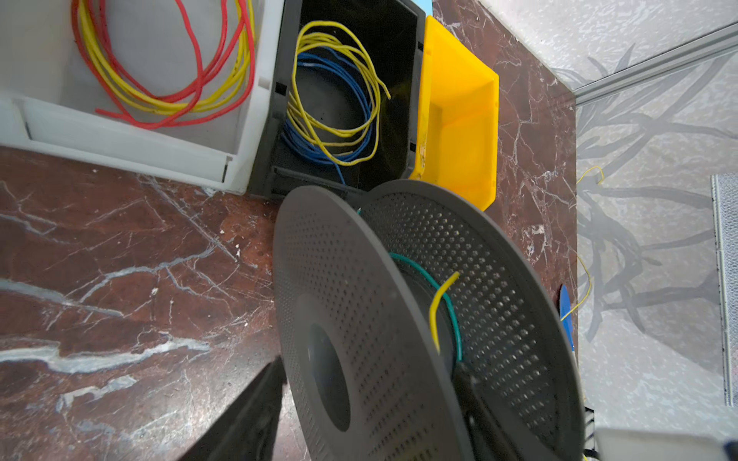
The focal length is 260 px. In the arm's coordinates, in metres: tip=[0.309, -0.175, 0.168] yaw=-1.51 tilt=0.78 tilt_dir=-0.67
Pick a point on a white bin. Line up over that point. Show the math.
White bin: pixel (256, 119)
Going straight down, the gripper lands at: (365, 379)
Error right in the image ~ -0.025 m
Error up in the image ~ 0.121 m
Image right, in the arm's axes = (cos(yaw), sin(yaw)) = (cos(-1.51), sin(-1.51)) = (0.061, -0.998)
Image up, in the arm's axes = (-sin(yaw), cos(yaw)) = (0.998, 0.061)
Move = error right * image right + error up * image up = -0.025 * (0.061, -0.998) + 0.121 * (0.998, 0.061) = (0.119, 0.032) m
Goal = tip + move = (0.309, -0.175) + (0.119, 0.032) = (0.428, -0.143) m
Length of the move = sqrt(0.119**2 + 0.032**2) = 0.123 m
Lined up already (within 0.02 m)? 0.123 >= 0.02, so no
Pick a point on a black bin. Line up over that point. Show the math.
Black bin: pixel (399, 60)
Going straight down, the gripper lands at: (365, 379)
Error right in the image ~ 0.101 m
Error up in the image ~ 0.213 m
Image right, in the arm's axes = (cos(yaw), sin(yaw)) = (cos(-1.51), sin(-1.51)) = (0.061, -0.998)
Image up, in the arm's axes = (-sin(yaw), cos(yaw)) = (0.998, 0.061)
Move = error right * image right + error up * image up = 0.101 * (0.061, -0.998) + 0.213 * (0.998, 0.061) = (0.219, -0.088) m
Goal = tip + move = (0.309, -0.175) + (0.219, -0.088) = (0.528, -0.263) m
Length of the move = sqrt(0.219**2 + (-0.088)**2) = 0.236 m
Lined up already (within 0.02 m)? 0.236 >= 0.02, so no
